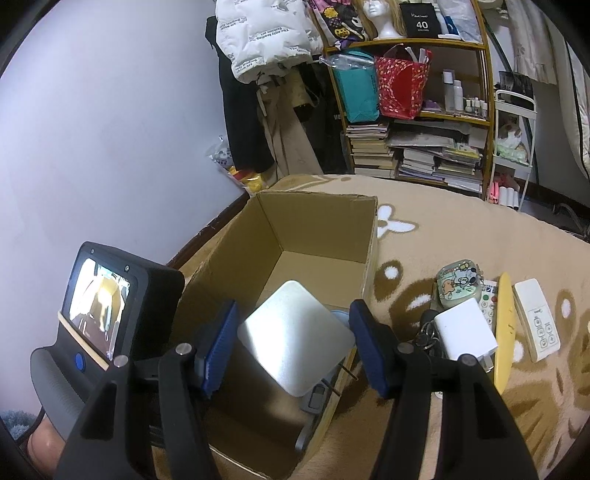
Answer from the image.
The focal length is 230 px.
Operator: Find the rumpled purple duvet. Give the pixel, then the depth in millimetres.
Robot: Not visible
Operator: Distance from camera: which is greater, the silver square plate or pixel (281, 140)?
Robot: Pixel (281, 140)
Operator: At which pixel can you see any box, and how far away, in millimetres?
Robot: (318, 229), 274mm
Operator: Where in the image do you see the cartoon-printed tin, and how far from the camera (in millimetres)?
Robot: (459, 286), 198mm
